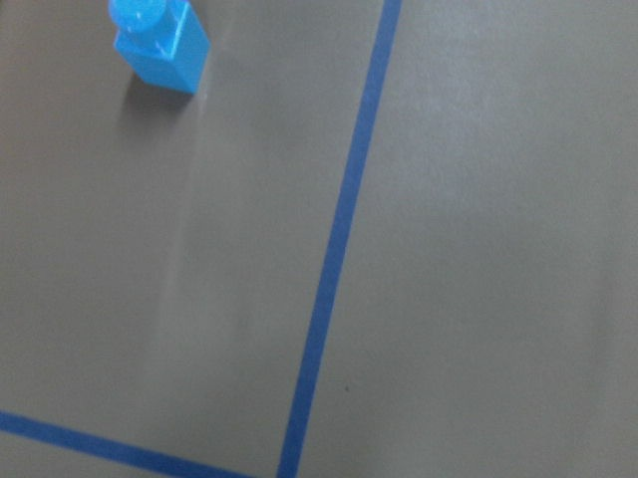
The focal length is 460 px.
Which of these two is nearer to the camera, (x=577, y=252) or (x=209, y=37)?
(x=577, y=252)

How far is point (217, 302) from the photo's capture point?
0.803 ft

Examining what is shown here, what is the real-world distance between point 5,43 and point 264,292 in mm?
214

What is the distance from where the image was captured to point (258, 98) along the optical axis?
26.0 cm

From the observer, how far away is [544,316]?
0.239 meters

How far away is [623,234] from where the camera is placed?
0.243m

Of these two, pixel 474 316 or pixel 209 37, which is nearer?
pixel 474 316

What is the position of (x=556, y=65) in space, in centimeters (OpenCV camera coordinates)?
(13.2, -9.6, 25.7)

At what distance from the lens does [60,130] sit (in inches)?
10.28

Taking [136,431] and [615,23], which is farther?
[615,23]

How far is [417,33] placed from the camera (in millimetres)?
262

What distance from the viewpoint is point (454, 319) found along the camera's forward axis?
240mm

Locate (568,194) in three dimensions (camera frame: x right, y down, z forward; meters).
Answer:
(0.133, -0.023, 0.247)

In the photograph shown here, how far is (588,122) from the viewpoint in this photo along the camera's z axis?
9.91 inches

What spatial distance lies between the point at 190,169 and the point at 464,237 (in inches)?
6.03

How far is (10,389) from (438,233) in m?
0.241

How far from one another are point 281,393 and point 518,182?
168 millimetres

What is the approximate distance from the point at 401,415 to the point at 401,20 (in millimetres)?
217

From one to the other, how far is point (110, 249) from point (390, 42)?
194 mm

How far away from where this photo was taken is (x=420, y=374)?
9.32 inches

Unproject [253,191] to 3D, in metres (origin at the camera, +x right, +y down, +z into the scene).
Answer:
(-0.036, -0.025, 0.253)
